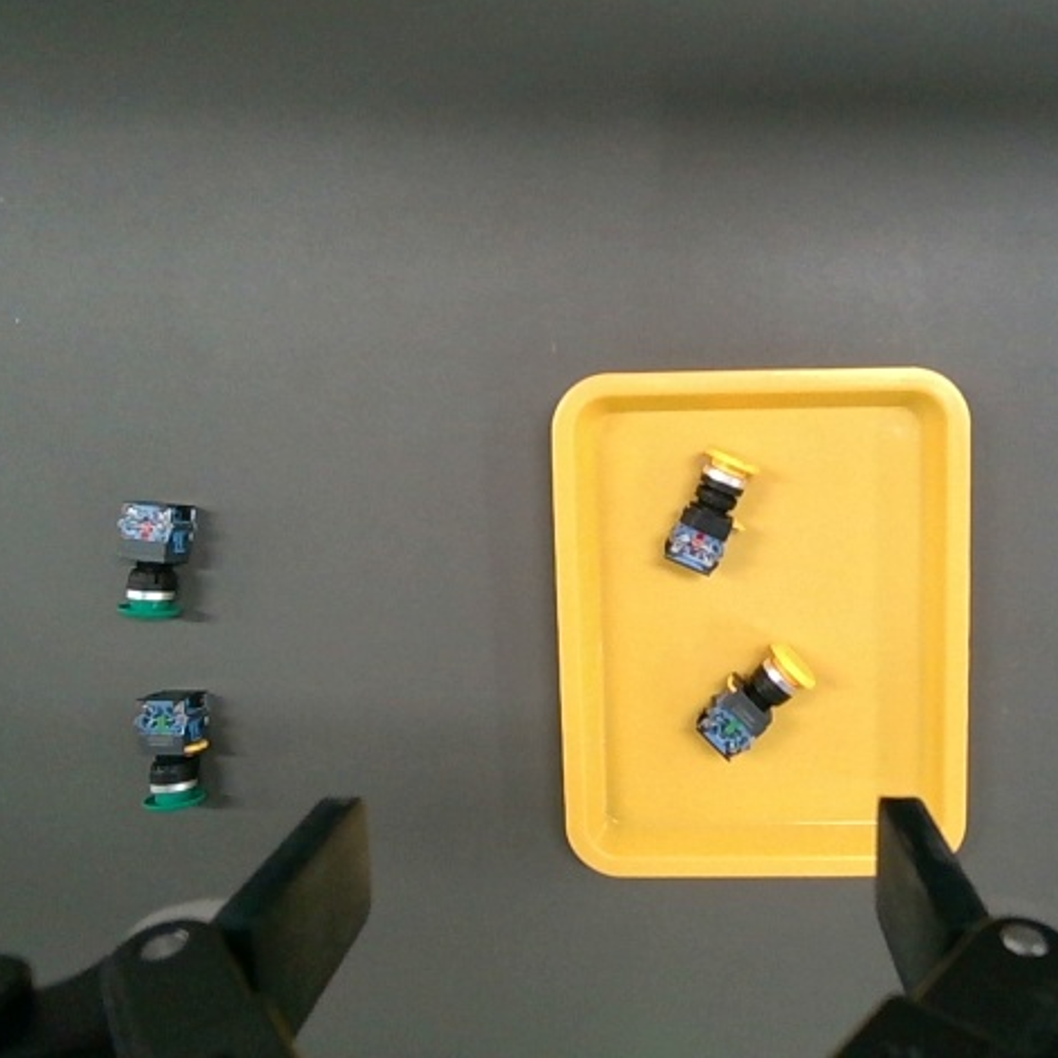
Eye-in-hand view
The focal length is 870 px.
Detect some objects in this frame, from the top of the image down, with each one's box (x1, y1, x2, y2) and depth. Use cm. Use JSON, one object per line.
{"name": "yellow tray", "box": [553, 368, 970, 876], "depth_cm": 58.3}
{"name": "small toy figure", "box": [665, 449, 757, 575], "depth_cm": 55.6}
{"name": "small toy figure", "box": [119, 501, 198, 620], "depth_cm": 57.9}
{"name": "small toy figure", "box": [696, 642, 815, 761], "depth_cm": 56.8}
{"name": "small toy figure", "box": [135, 690, 209, 811], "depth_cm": 59.0}

